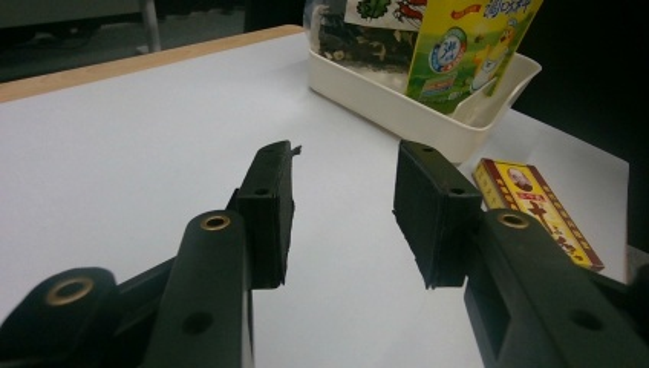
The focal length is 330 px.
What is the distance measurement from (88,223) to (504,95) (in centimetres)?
42.9

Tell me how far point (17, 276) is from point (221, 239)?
200 millimetres

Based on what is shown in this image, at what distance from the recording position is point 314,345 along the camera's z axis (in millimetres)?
193

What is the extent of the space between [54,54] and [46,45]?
0.106m

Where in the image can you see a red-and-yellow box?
(536, 210)

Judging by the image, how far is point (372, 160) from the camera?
0.337 meters

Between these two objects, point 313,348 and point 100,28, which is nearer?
point 313,348

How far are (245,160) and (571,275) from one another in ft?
0.887

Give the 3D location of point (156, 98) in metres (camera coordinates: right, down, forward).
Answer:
(-0.175, -0.089, 0.346)

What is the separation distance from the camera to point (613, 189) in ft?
1.257

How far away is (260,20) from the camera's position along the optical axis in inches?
55.02

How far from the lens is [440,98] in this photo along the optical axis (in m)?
0.354

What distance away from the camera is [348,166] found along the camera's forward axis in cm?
32.3

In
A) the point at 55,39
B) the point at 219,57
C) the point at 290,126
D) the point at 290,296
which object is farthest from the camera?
the point at 55,39

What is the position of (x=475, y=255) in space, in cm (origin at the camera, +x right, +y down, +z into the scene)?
(3.6, 1.7, 8.0)

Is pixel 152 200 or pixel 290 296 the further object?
pixel 152 200

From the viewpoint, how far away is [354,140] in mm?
357

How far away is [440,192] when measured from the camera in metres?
0.082
